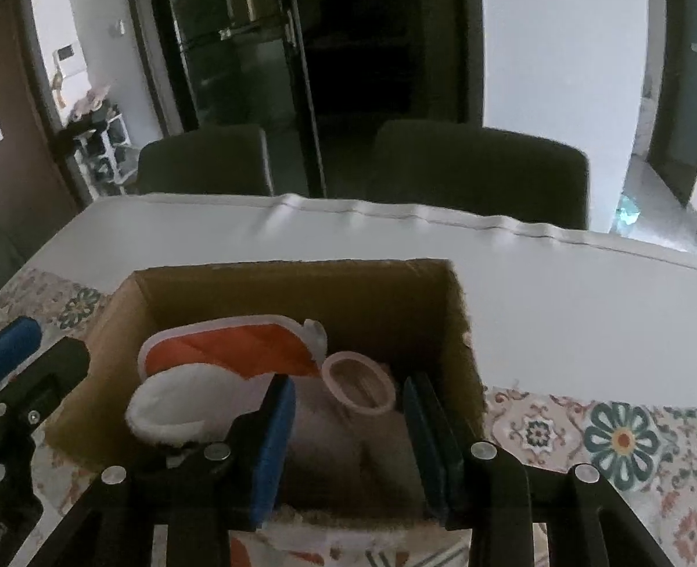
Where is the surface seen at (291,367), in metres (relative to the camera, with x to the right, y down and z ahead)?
(-0.041, 0.061, 0.253)

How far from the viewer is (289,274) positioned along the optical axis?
8.80 inches

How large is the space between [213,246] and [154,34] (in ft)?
5.291

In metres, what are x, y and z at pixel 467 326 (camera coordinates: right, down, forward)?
(0.057, 0.020, 0.163)

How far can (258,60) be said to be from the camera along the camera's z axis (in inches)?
53.29

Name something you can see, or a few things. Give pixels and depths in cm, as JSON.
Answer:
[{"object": "pink sock", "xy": [357, 384], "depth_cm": 19.3}, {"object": "patterned tile cloth", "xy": [633, 448], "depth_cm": 22.4}, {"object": "cardboard box", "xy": [286, 290], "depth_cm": 23.2}]

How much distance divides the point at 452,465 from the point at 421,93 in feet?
4.989

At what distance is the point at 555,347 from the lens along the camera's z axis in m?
0.324

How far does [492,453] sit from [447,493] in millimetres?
15

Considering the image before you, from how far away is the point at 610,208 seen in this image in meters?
1.150

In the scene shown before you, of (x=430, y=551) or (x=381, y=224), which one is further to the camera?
(x=381, y=224)

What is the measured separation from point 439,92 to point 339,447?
4.756 ft

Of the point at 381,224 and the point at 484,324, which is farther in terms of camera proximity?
the point at 381,224

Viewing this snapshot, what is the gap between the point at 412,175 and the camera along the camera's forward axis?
556 millimetres

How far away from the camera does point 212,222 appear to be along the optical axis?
58.8 cm

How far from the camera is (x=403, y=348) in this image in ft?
0.821

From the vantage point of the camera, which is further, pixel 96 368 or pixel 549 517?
pixel 96 368

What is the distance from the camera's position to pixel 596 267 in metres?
0.401
